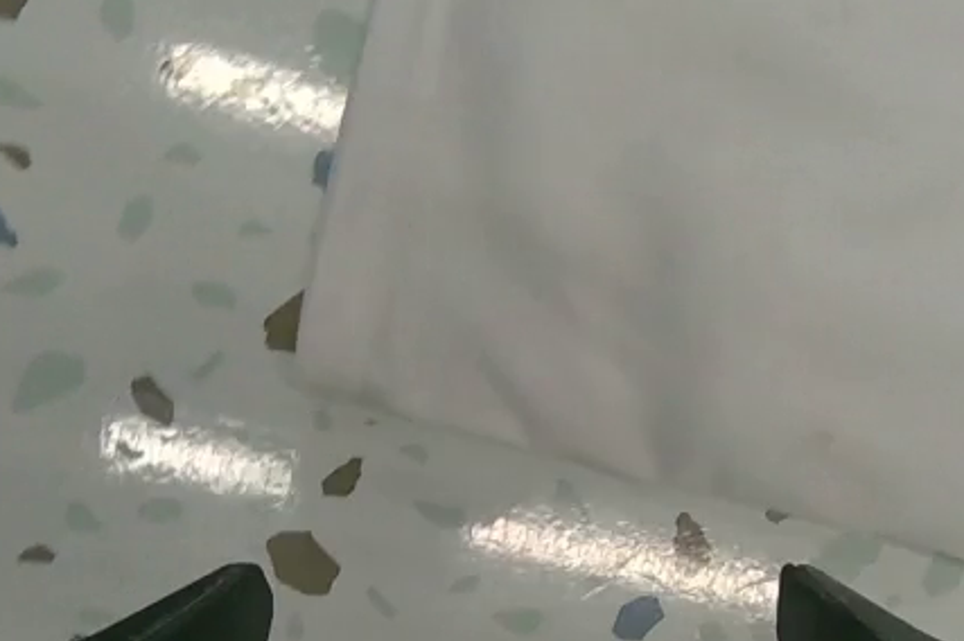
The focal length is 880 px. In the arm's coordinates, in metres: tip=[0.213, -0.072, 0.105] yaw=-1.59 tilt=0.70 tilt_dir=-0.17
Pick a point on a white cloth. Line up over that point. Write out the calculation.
White cloth: pixel (847, 206)
Going straight down, the gripper lands at: (489, 474)
Gap right in the image ≈ 0.101 m
Gap up in the image ≈ 0.074 m
Image right, in the arm's axes = (cos(yaw), sin(yaw)) = (cos(-1.59), sin(-1.59)) = (-0.019, -1.000)
Image up, in the arm's axes = (-sin(yaw), cos(yaw)) = (1.000, -0.019)
Move = gap right × image right + gap up × image up = 0.101 × (-0.019, -1.000) + 0.074 × (1.000, -0.019) = (0.072, -0.102) m
Target = tip + move = (0.213, -0.072) + (0.072, -0.102) = (0.285, -0.174) m
Distance to move = √(0.072² + (-0.102)²) = 0.125 m
Already lined up (within 0.02 m)? 0.125 ≥ 0.02, so no
